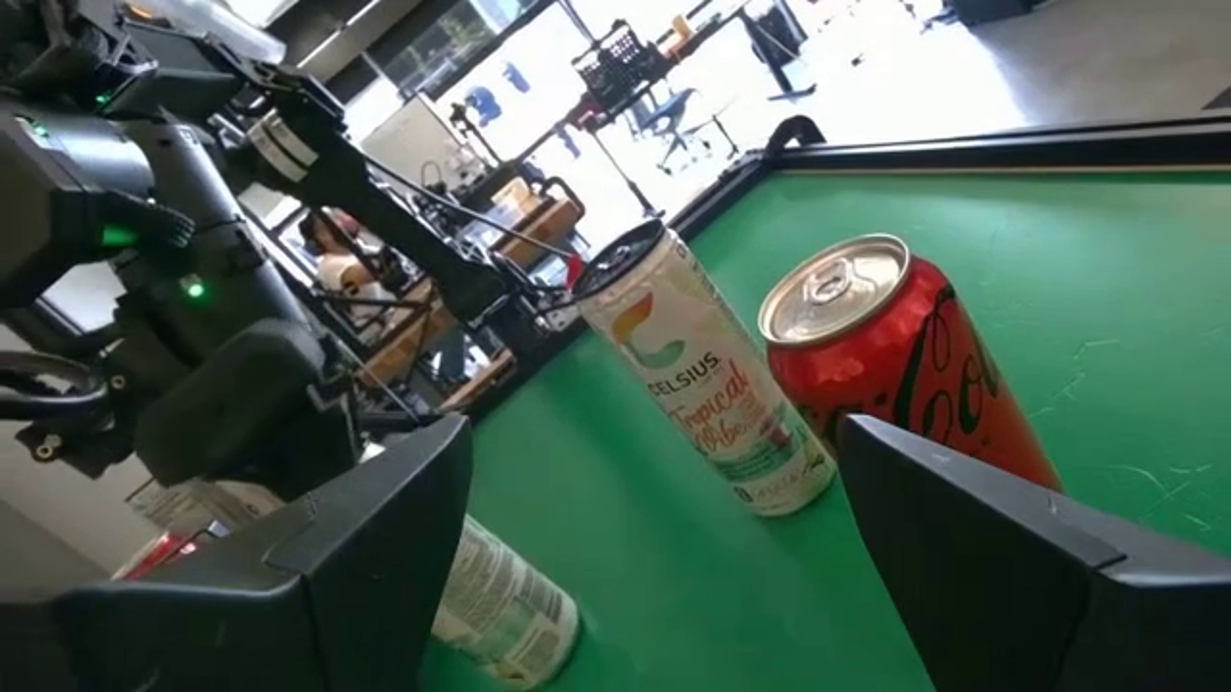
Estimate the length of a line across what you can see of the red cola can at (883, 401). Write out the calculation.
True span ≈ 5.9 cm
Edge pixels: (819, 437), (984, 346)
Span in pixels = √((984 − 819)² + (437 − 346)²) = 188 px
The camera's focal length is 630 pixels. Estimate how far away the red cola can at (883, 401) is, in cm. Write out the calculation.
Distance = focal length × true span / span in pixels = 630 × 5.9 / 188 = 19.8 cm
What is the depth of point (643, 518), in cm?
41.0
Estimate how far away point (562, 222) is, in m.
2.03
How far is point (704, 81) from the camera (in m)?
3.66
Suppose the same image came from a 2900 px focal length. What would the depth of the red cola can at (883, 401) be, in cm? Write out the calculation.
Distance = focal length × true span / span in pixels = 2900 × 5.9 / 188 = 91.0 cm
